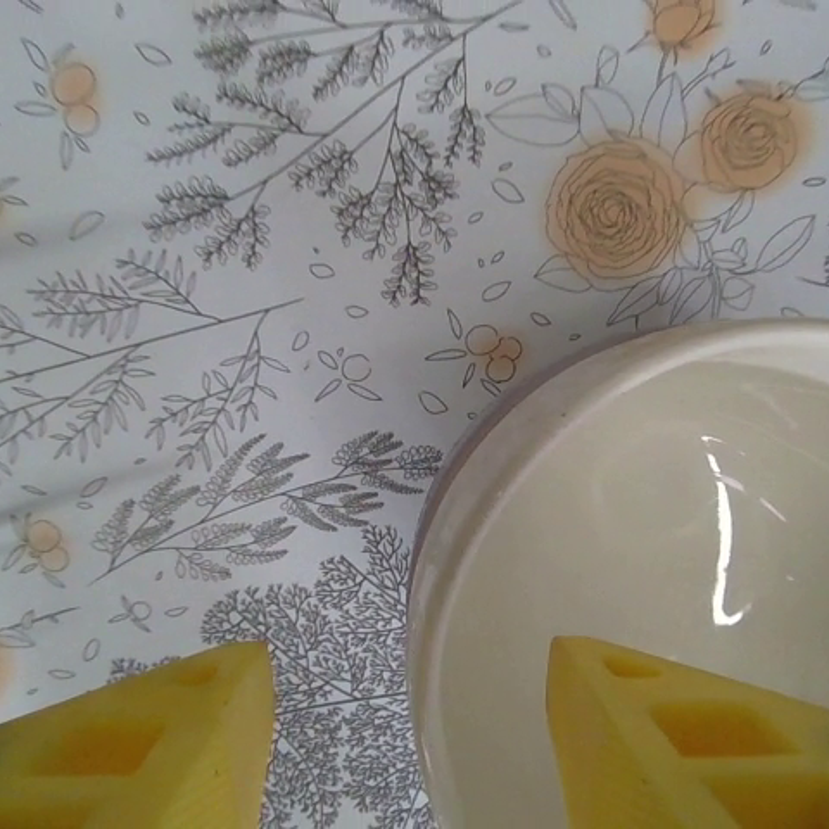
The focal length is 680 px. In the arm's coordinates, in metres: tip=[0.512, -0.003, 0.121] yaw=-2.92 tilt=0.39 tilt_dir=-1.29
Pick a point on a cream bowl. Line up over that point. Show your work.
Cream bowl: at (714, 496)
Going straight down, the gripper lands at: (411, 648)
Error right in the image ≈ 0.070 m
Error up in the image ≈ 0.012 m
Image right, in the arm's axes = (cos(yaw), sin(yaw)) = (cos(-2.92), sin(-2.92)) = (-0.976, -0.220)
Image up, in the arm's axes = (-sin(yaw), cos(yaw)) = (0.220, -0.976)
Move = error right × image right + error up × image up = 0.070 × (-0.976, -0.220) + 0.012 × (0.220, -0.976) = (-0.066, -0.027) m
Goal = tip + move = (0.512, -0.003) + (-0.066, -0.027) = (0.446, -0.030) m
Distance to move = √((-0.066)² + (-0.027)²) = 0.071 m
Lined up to begin with (within 0.02 m)? 0.071 ≥ 0.02, so no
